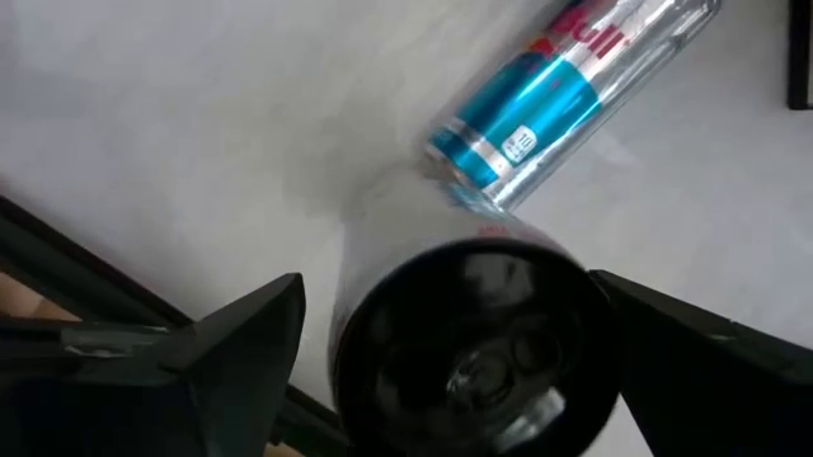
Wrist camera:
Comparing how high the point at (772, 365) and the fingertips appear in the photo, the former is lower.
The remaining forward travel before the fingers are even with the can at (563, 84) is 8.5 cm.
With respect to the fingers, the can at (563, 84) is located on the right.
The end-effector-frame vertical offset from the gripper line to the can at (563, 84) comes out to 5.1 cm up.
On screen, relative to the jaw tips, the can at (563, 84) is higher.
